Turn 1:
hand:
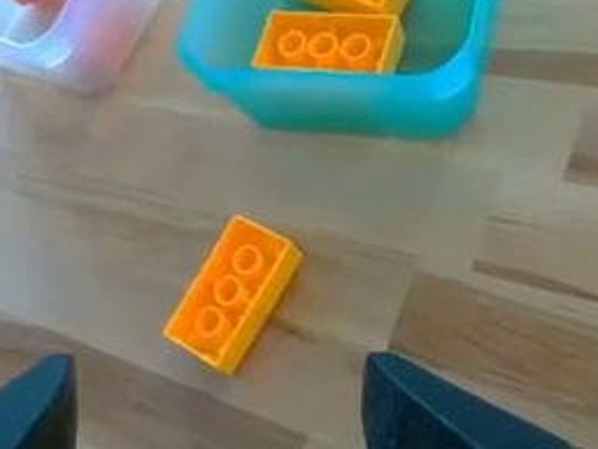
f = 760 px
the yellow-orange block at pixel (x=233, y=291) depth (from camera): 0.346m
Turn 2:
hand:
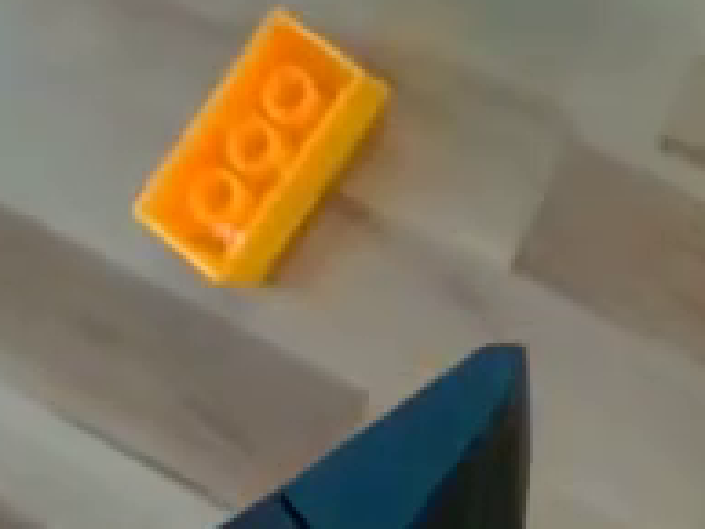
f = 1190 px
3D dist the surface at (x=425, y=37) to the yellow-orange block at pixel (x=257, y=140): 0.052m
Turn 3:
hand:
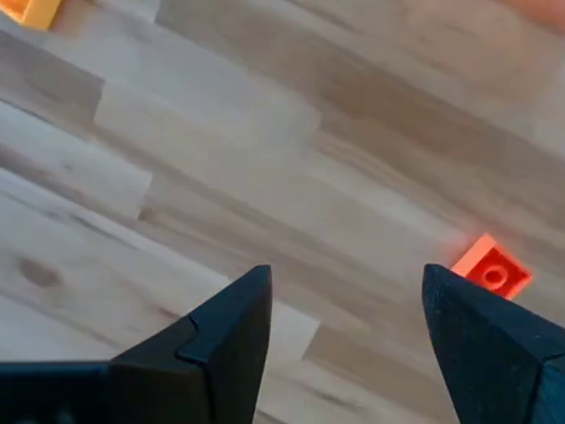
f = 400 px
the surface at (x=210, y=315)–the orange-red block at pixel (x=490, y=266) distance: 0.199m
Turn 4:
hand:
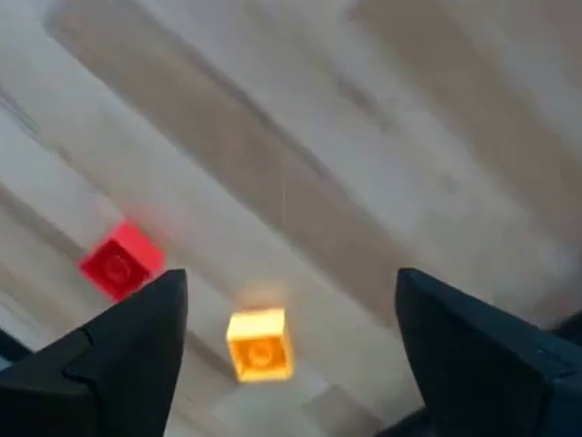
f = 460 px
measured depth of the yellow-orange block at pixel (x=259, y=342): 0.257m
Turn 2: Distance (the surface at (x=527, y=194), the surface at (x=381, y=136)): 0.045m
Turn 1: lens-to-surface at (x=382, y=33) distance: 0.368m
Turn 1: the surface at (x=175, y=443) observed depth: 0.342m
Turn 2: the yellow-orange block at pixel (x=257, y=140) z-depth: 0.320m
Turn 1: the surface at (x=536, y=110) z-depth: 0.351m
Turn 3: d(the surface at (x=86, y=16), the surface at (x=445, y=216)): 0.256m
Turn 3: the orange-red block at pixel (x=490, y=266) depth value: 0.222m
